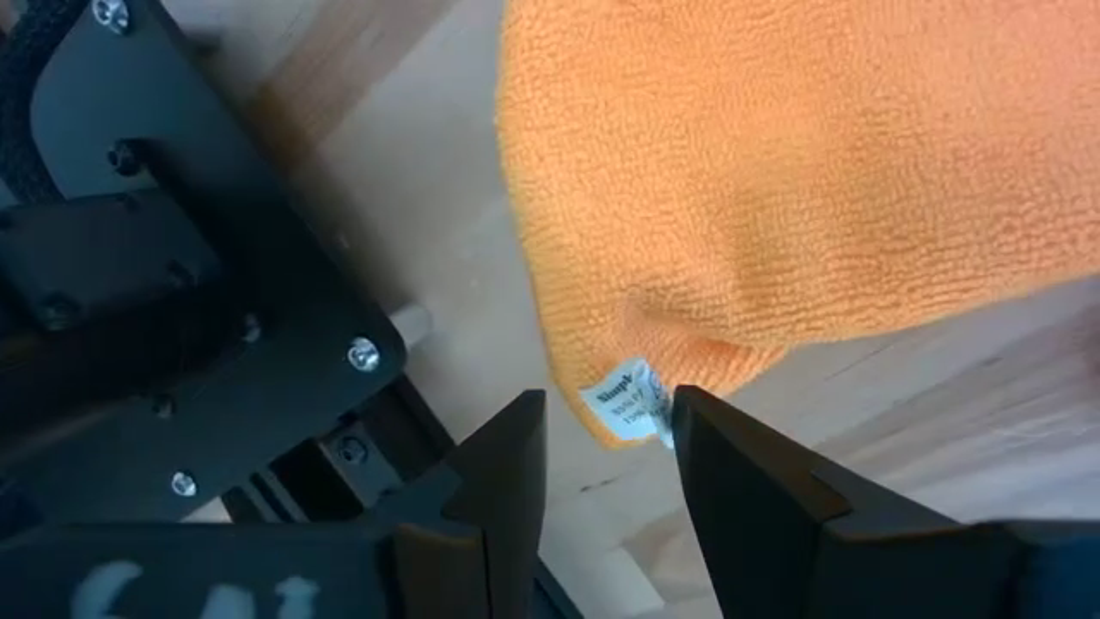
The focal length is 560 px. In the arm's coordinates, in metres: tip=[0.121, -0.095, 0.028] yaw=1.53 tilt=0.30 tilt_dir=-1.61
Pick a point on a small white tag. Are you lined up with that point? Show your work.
Small white tag: pixel (628, 401)
Going straight down, the gripper lands at: (613, 396)
Error right in the image ≈ 0.003 m
Error up in the image ≈ -0.001 m
Image right, in the arm's axes = (cos(yaw), sin(yaw)) = (cos(1.53), sin(1.53)) = (0.041, 0.999)
Image up, in the arm's axes = (-sin(yaw), cos(yaw)) = (-0.999, 0.041)
Move = error right * image right + error up * image up = 0.003 * (0.041, 0.999) + (-0.001) * (-0.999, 0.041) = (0.001, 0.003) m
New position = tip + move = (0.121, -0.095) + (0.001, 0.003) = (0.122, -0.092) m
Length of the move = sqrt(0.001^2 + 0.003^2) = 0.003 m
Lined up (within 0.02 m)? 0.003 < 0.02, so yes
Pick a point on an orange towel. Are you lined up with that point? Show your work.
Orange towel: pixel (803, 171)
Going straight down, the gripper lands at: (613, 396)
Error right in the image ≈ 0.032 m
Error up in the image ≈ 0.044 m
Image right, in the arm's axes = (cos(yaw), sin(yaw)) = (cos(1.53), sin(1.53)) = (0.041, 0.999)
Image up, in the arm's axes = (-sin(yaw), cos(yaw)) = (-0.999, 0.041)
Move = error right * image right + error up * image up = 0.032 * (0.041, 0.999) + 0.044 * (-0.999, 0.041) = (-0.043, 0.034) m
New position = tip + move = (0.121, -0.095) + (-0.043, 0.034) = (0.078, -0.061) m
Length of the move = sqrt((-0.043)^2 + 0.034^2) = 0.055 m
Lined up (within 0.02 m)? 0.055 >= 0.02, so no
